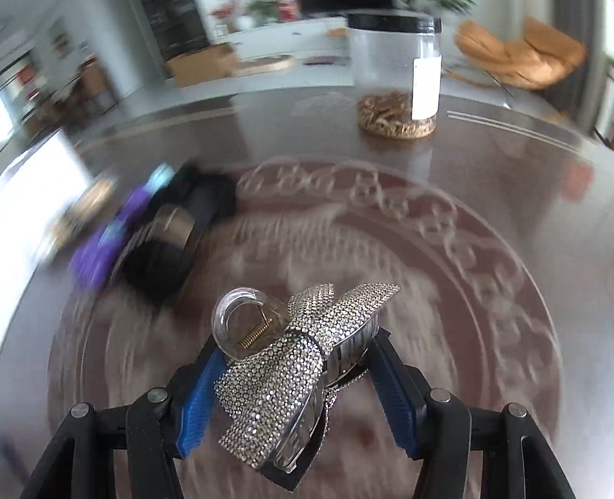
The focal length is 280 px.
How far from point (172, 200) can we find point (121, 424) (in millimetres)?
144

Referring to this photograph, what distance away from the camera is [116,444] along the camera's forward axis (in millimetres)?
52

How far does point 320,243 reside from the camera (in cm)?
17.4

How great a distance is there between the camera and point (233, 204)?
0.618 feet

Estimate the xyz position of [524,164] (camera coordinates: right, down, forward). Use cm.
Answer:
(21.1, -8.6, 20.2)

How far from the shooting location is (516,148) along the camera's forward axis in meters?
0.218

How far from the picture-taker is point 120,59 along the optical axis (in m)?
2.683

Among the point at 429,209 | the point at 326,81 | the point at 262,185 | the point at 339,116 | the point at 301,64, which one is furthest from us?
the point at 301,64

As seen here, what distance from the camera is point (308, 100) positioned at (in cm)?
31.8

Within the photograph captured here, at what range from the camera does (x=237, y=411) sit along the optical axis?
0.075 meters

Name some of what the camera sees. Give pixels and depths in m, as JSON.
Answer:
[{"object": "sparkly bow hair clip", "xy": [292, 365], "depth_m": 0.083}, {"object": "worktop", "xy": [451, 251], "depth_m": 0.156}]

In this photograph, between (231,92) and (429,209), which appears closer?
(429,209)

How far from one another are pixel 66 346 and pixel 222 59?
2.800m

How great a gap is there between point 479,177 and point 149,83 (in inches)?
173.69

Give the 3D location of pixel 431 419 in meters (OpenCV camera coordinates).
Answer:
(0.036, 0.048, 0.063)

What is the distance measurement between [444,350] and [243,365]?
0.321 feet

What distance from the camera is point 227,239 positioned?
0.188 m

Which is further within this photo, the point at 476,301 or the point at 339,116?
the point at 339,116
